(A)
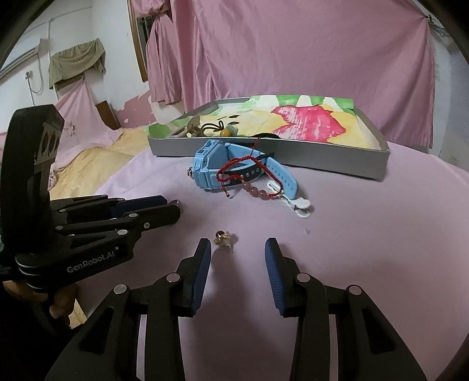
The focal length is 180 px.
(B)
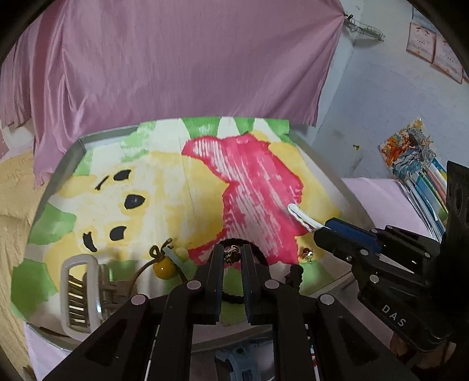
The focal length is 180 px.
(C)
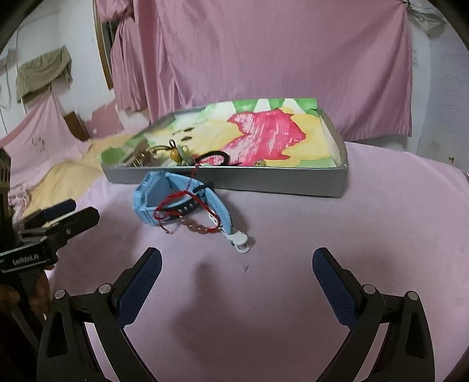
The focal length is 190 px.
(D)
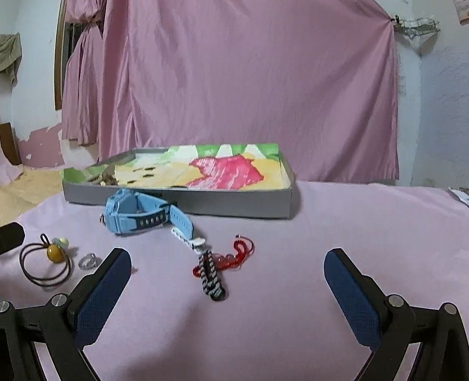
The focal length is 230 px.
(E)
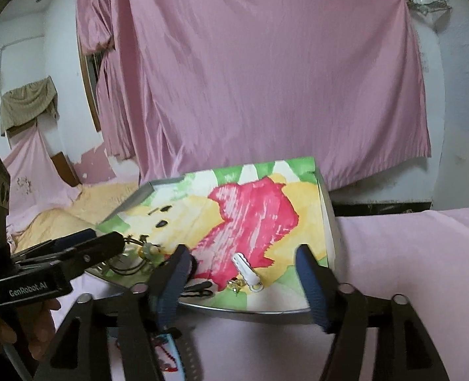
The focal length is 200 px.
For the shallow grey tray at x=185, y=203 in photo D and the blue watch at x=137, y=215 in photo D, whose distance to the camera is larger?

the shallow grey tray

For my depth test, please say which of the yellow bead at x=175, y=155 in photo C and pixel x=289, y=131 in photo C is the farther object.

pixel x=289, y=131 in photo C

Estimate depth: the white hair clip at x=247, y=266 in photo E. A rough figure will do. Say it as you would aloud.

nineteen centimetres

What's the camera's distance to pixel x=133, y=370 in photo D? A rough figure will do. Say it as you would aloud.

ten centimetres

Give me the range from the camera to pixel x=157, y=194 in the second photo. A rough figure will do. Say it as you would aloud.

eighteen centimetres

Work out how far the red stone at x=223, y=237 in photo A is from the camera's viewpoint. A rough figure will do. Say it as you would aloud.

thirteen centimetres

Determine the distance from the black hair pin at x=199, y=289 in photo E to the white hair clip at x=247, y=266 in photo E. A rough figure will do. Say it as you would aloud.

five centimetres

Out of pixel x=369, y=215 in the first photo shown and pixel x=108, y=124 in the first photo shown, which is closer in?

pixel x=369, y=215 in the first photo shown

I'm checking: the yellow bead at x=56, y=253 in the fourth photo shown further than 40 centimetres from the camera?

nope

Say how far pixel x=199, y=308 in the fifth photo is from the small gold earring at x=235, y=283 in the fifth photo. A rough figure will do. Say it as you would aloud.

five centimetres

